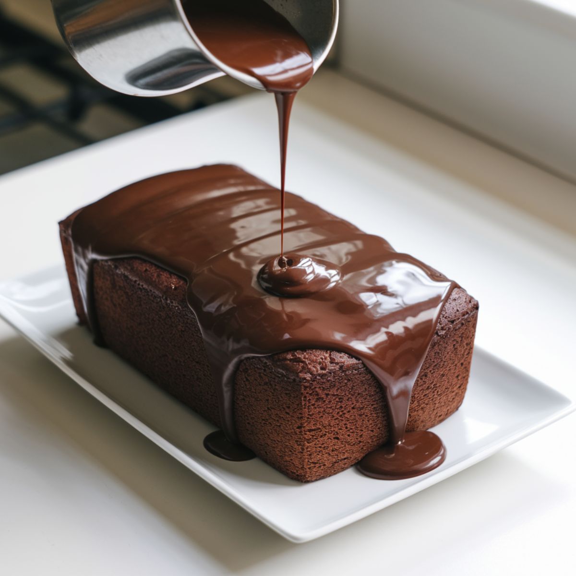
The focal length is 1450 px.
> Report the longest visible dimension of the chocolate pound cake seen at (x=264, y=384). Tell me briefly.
Judging from the image, the chocolate pound cake seen at (x=264, y=384) is about 8.7 inches long.
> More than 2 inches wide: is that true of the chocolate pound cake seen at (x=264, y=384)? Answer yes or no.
Yes
